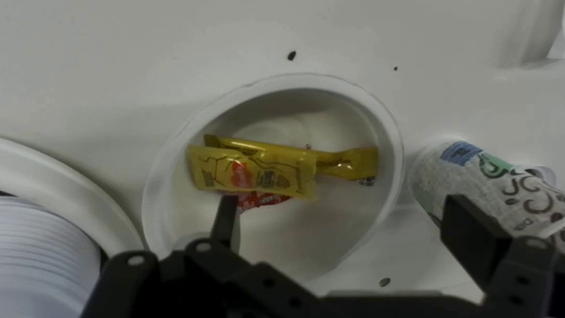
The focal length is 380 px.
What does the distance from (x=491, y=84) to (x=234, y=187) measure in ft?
0.694

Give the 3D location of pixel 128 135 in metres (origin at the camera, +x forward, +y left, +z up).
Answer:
(0.222, 0.091, 0.014)

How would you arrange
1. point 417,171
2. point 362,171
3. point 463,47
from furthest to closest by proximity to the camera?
point 417,171 → point 463,47 → point 362,171

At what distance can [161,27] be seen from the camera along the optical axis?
198mm

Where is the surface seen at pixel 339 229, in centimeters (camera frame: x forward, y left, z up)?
(27.9, -4.1, -5.2)

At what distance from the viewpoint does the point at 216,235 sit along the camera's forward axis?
0.125 m

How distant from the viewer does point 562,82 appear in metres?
0.319

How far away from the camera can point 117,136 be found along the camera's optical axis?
0.221 m

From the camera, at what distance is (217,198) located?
0.865ft

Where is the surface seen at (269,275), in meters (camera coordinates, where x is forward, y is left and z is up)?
(0.094, 0.003, -0.029)

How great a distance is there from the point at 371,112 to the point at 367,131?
0.082 feet

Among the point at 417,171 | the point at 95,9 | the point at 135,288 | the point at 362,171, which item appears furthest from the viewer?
the point at 417,171

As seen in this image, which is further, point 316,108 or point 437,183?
point 437,183

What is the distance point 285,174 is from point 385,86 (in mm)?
95

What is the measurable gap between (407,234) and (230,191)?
0.652 ft

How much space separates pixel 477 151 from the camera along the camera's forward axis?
0.289 meters

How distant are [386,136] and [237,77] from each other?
0.094 meters

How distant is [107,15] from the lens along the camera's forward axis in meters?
0.187

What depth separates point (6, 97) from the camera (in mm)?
191

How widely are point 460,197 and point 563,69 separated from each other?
236mm

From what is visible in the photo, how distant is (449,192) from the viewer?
27.5 cm

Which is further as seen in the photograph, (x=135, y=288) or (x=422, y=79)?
(x=422, y=79)

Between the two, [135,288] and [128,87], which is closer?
[135,288]
